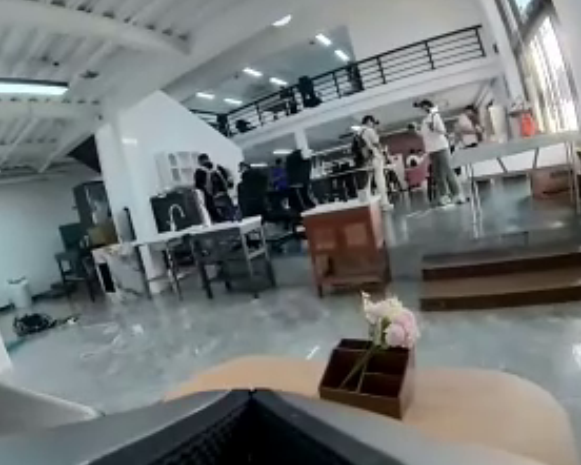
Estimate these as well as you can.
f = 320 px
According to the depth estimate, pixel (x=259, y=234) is 3.3 m from the camera.
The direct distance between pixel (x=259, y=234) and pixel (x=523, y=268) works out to 2.4 m.
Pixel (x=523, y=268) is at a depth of 2.0 m.
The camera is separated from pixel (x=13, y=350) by 2.5 m.
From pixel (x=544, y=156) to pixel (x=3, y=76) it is 5.3 m.
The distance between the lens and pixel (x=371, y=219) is 2.4 m.
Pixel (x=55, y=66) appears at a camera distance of 2.5 m.
